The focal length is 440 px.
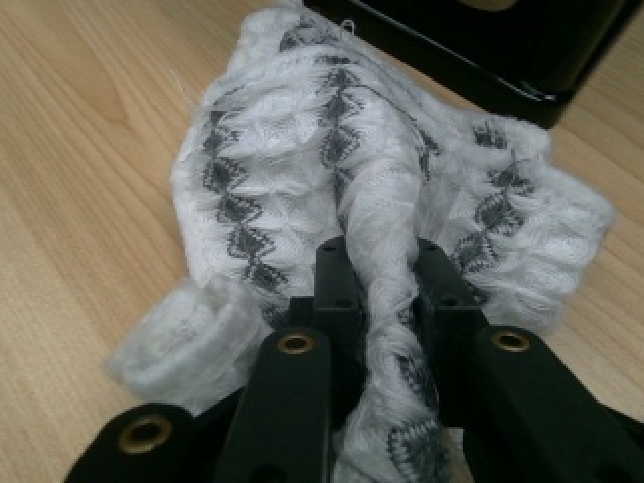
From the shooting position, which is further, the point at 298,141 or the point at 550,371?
the point at 298,141

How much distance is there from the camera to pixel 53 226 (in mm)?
125

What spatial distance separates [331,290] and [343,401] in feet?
0.064

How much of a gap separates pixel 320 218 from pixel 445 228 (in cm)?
3.1

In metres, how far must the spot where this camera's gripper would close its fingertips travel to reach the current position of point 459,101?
0.078

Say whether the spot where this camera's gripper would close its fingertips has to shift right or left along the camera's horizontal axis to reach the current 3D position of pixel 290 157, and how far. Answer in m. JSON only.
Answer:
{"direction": "left", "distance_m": 0.020}

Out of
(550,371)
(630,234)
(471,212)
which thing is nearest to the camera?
(550,371)

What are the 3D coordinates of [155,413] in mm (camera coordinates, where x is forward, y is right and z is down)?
(60, -22, 23)

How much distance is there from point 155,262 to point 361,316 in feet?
0.210

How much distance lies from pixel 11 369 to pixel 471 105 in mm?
156

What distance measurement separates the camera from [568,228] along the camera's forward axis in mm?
95

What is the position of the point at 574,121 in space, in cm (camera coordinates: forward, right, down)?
(15.0, 8.9, -4.2)

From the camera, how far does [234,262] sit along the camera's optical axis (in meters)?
0.095

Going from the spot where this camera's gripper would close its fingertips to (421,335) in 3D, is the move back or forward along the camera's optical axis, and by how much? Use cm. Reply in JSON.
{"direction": "back", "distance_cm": 3.1}

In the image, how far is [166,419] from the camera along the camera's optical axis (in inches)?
2.31

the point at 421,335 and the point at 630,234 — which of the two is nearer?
the point at 421,335

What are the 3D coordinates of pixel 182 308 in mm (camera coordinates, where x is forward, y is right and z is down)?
(87, -27, 13)

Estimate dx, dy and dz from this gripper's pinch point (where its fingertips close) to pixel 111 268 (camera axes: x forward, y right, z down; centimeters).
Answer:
(0.7, -6.9, 0.1)

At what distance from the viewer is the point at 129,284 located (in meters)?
0.116

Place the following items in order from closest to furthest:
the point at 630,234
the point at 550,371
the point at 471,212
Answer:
the point at 550,371
the point at 471,212
the point at 630,234

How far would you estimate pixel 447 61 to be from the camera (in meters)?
0.149

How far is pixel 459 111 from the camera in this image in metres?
0.120

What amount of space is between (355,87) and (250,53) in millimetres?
42

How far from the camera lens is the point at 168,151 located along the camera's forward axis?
13.8cm

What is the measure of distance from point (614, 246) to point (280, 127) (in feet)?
0.340

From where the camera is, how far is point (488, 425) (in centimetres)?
6.3
